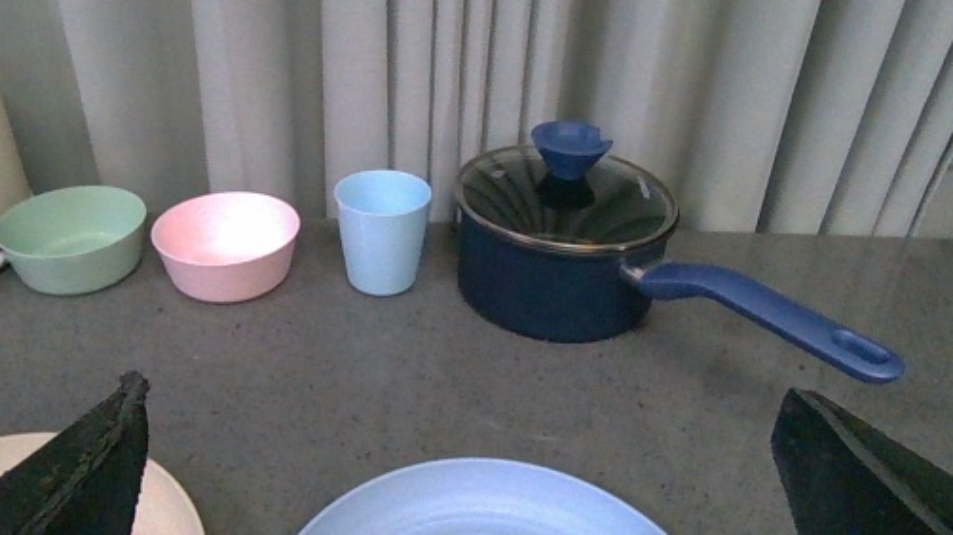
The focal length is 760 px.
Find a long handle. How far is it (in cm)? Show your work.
Pixel: (834, 344)
Edge pixels: (645, 265), (903, 367)
Apparent size = sqrt((903 - 645)**2 + (367 - 265)**2) = 277 px
Actual size ~ 16.5 cm
Depth = focal length * actual size / apparent size = 760 * 16.5 / 277 = 45.3 cm
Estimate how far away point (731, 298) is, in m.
0.463
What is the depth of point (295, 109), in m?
0.695
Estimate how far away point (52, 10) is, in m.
0.651
